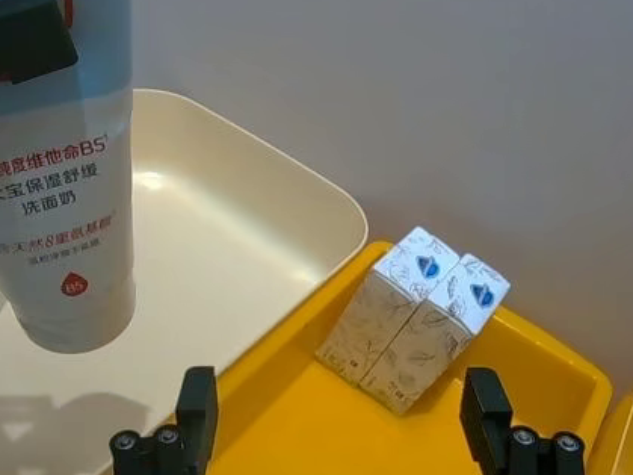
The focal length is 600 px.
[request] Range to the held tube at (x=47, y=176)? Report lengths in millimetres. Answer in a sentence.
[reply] From the lens, the held tube at (x=47, y=176) is about 171 mm away.
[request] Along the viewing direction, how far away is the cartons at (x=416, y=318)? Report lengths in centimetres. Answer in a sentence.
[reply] In camera coordinates, the cartons at (x=416, y=318) has a depth of 34.6 cm.
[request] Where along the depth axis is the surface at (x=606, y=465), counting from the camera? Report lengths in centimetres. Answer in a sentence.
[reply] The surface at (x=606, y=465) lies at roughly 28.0 cm from the camera.
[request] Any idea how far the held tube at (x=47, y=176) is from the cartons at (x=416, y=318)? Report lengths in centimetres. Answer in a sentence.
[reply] The distance separating the held tube at (x=47, y=176) and the cartons at (x=416, y=318) is roughly 23.1 cm.
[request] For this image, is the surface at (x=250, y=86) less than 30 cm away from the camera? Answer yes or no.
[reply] no
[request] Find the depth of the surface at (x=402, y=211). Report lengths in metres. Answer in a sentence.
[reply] The distance between the lens and the surface at (x=402, y=211) is 0.426 m.
